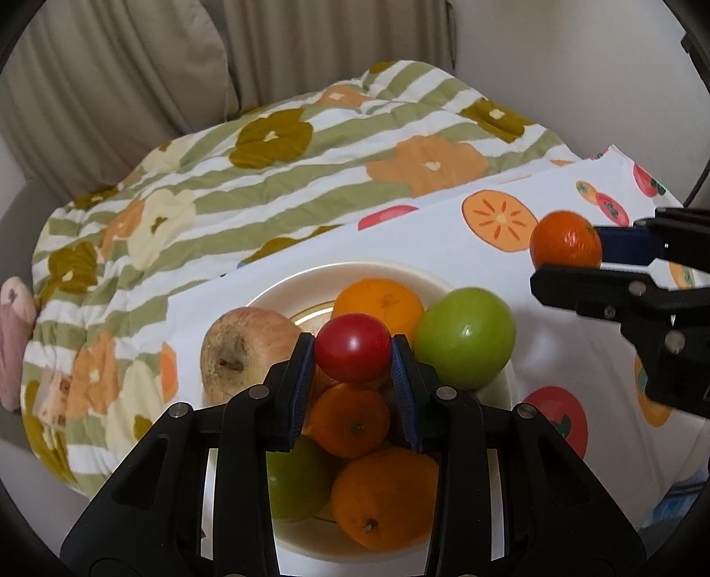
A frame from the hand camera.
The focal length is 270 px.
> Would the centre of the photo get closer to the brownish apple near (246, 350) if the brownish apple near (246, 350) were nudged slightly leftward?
No
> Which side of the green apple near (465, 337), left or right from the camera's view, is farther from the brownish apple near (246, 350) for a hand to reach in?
Right
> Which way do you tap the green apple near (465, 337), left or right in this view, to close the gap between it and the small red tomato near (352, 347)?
Left
